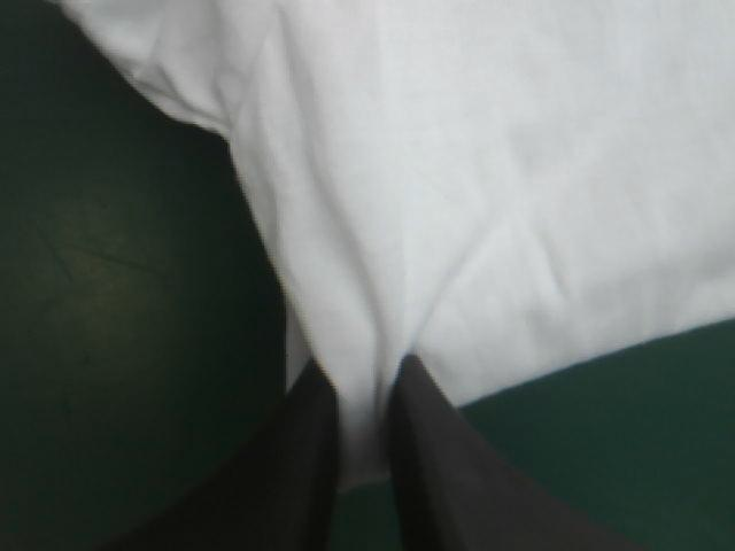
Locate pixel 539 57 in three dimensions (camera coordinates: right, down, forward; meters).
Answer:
(0.042, -0.045, 0.137)

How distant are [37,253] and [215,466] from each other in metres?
0.078

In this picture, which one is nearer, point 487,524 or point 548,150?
point 487,524

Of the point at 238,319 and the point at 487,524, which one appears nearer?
the point at 487,524

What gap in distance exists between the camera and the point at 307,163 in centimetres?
11.0

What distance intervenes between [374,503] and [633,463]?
0.076 meters

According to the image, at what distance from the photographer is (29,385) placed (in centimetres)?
16.3

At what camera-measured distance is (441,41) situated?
0.422 feet

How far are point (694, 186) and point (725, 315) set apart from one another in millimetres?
38

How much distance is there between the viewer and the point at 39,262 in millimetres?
156

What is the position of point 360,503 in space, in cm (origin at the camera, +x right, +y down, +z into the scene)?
(-0.1, 7.5, 16.8)

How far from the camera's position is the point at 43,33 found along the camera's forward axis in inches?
5.74

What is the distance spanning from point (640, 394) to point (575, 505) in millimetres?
38

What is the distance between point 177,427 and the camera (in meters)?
0.165

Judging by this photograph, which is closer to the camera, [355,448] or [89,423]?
[355,448]

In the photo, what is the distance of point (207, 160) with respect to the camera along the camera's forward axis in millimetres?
151

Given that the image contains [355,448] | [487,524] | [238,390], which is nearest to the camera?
[487,524]

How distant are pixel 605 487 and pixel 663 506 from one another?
1.8cm

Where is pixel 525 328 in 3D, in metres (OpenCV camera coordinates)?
(0.041, 0.021, 0.143)

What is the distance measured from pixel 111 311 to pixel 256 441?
0.304 ft

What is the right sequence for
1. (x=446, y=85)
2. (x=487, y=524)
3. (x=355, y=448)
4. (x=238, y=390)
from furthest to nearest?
(x=238, y=390) > (x=446, y=85) > (x=355, y=448) > (x=487, y=524)

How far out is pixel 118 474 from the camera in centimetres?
16.7

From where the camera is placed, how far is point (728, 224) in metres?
0.149
